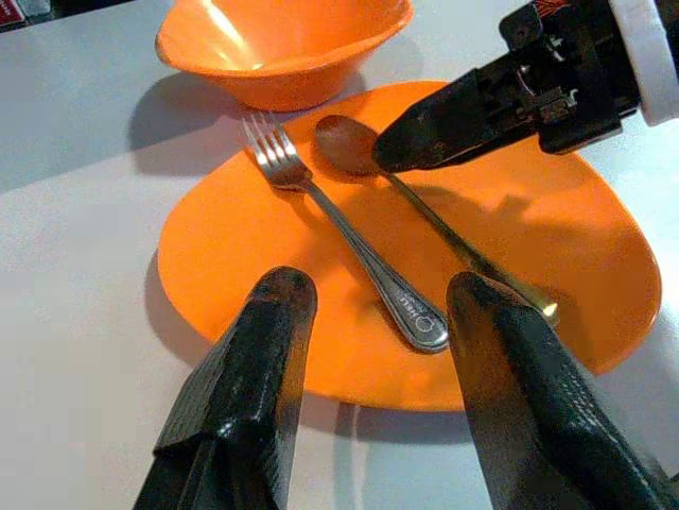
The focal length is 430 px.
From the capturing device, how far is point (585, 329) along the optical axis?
17.0cm

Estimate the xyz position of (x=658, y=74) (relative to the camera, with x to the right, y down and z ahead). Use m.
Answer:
(0.099, -0.056, 0.134)

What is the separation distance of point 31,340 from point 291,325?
0.20 m

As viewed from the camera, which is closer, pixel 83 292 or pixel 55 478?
pixel 55 478

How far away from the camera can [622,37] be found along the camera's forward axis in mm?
135

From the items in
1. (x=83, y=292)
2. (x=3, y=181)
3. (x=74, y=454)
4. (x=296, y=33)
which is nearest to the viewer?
(x=74, y=454)

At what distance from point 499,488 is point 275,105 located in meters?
0.28

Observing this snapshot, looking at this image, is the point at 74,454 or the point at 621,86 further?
the point at 74,454

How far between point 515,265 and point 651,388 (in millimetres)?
70

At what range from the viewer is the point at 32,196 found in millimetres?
295

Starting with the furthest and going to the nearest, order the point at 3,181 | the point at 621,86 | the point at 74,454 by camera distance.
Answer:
the point at 3,181
the point at 74,454
the point at 621,86

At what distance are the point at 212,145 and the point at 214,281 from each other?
0.14m

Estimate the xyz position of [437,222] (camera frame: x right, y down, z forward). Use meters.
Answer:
(0.049, -0.016, 0.221)

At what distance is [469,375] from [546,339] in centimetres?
2.6

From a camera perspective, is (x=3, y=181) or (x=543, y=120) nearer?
(x=543, y=120)

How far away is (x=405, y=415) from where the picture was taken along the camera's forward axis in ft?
0.54

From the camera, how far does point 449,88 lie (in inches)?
7.22

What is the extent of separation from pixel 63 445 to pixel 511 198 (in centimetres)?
23.8

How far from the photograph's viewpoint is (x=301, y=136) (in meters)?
0.29

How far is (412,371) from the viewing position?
0.551 feet

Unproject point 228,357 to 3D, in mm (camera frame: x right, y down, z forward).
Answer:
(-18, 16, 68)

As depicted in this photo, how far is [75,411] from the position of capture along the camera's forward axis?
18.4 centimetres

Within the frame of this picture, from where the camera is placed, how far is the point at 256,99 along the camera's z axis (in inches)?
11.63
